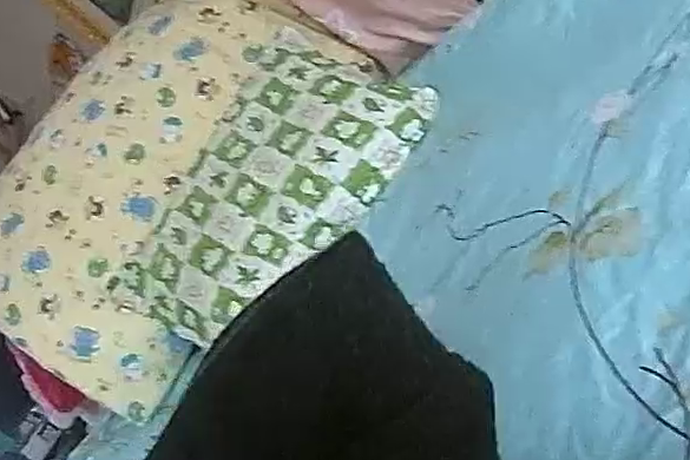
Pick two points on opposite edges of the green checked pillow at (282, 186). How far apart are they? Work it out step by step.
Real size ~ 32.5 cm
Opposite edges: (195, 343), (347, 73)
Apparent size = sqrt((347 - 195)**2 + (343 - 73)**2) = 310 px
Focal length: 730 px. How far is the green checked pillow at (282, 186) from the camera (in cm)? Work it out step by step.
Depth = focal length * real size / apparent size = 730 * 32.5 / 310 = 76.5 cm
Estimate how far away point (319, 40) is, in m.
0.80
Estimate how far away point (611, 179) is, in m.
0.37
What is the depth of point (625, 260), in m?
0.31
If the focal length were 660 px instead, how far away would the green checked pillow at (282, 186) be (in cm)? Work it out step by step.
Depth = focal length * real size / apparent size = 660 * 32.5 / 310 = 69.2 cm
